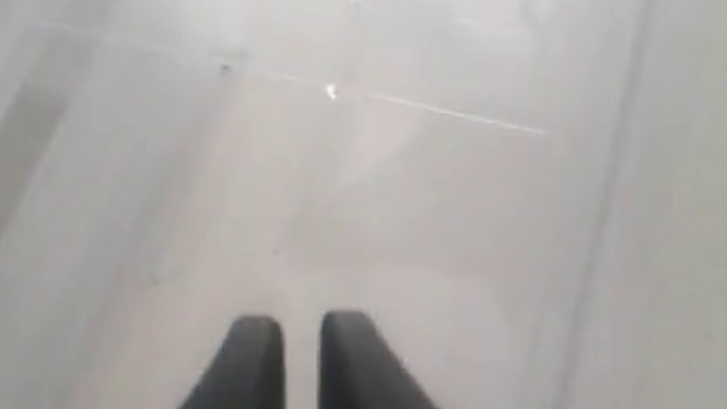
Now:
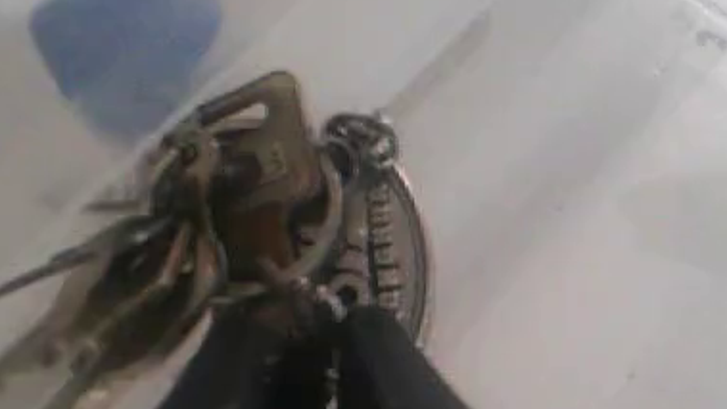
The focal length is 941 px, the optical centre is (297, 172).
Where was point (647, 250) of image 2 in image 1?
[294, 273]
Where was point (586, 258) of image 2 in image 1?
[253, 294]
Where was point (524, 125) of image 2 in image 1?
[186, 207]
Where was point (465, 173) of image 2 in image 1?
[150, 258]
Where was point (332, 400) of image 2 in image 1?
moved
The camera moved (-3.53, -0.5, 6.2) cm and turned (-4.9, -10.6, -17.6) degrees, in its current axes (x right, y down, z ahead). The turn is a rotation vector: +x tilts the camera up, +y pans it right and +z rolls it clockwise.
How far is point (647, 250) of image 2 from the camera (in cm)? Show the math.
In image 1: (294, 273)
Lens distortion: small
With the camera's turn undone = (294, 273) rotated by (4.9, 10.6, 17.6) degrees = (448, 215)
Shift in x = 448 - 647 = -199 px
Pixels from centre = 448 - 297 = 151 px
Depth = (focal length * move right - pixels from centre * move ahead) / shift = (941 * (-3.53) - 151 * 6.2) / (-199) = (-3321.73 - 936.2) / (-199) = -4257.93 / (-199) = 21.4 cm
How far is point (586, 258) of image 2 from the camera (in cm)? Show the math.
In image 1: (253, 294)
Lens distortion: small
With the camera's turn undone = (253, 294) rotated by (4.9, 10.6, 17.6) degrees = (402, 222)
Shift in x = 402 - 586 = -184 px
Pixels from centre = 402 - 297 = 105 px
Depth = (focal length * move right - pixels from centre * move ahead) / shift = (941 * (-3.53) - 105 * 6.2) / (-184) = (-3321.73 - 651) / (-184) = -3972.73 / (-184) = 21.6 cm
